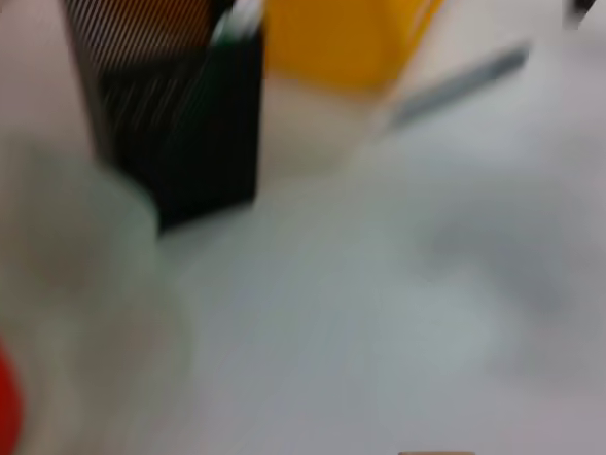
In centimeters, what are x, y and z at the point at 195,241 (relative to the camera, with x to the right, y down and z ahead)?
(-5.7, 0.7, 33.3)

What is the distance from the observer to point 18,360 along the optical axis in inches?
11.10

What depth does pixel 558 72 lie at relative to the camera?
0.44 m

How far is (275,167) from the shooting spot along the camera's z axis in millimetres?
368

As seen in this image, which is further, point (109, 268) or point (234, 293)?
point (234, 293)

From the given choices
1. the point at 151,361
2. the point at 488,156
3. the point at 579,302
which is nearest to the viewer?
the point at 151,361

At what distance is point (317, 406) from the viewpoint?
0.29 meters

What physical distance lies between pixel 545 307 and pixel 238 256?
16.2 centimetres

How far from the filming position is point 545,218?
1.198 ft

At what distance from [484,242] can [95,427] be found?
22.0 cm

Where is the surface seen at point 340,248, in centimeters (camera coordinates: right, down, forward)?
(2.0, 1.1, 33.9)

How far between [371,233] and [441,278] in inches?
1.76

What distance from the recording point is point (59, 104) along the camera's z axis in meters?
0.38

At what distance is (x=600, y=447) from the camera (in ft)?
0.95

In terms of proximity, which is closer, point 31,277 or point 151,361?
point 151,361

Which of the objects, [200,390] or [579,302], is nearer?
[200,390]

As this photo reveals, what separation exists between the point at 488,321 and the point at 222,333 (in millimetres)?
134

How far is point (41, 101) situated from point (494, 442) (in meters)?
0.31

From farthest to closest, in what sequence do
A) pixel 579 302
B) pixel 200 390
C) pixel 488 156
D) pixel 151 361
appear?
1. pixel 488 156
2. pixel 579 302
3. pixel 200 390
4. pixel 151 361

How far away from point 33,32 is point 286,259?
239mm

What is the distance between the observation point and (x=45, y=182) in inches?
11.22

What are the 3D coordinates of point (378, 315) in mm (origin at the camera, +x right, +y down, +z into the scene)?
(38, 45, 318)

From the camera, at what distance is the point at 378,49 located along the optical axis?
359 millimetres
